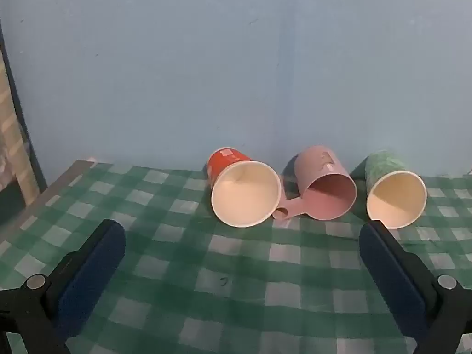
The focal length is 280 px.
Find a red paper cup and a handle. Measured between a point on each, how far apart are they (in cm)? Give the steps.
Red paper cup: at (243, 192), depth ≈ 36.7 cm
Handle: at (292, 207), depth ≈ 35.1 cm
Gap in the image plane ≈ 6.6 cm
Depth gap = 36.7 - 35.1 = 1.6 cm
Distance = √(gap in the image plane² + depth gap²) = √(6.6² + 1.6²) = 6.8 cm
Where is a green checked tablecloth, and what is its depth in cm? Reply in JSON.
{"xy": [243, 312], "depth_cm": 22.5}
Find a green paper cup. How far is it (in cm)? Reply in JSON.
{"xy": [394, 192], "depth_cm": 37.1}
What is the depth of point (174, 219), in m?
0.347
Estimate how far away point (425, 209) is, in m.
0.370
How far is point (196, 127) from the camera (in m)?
0.440
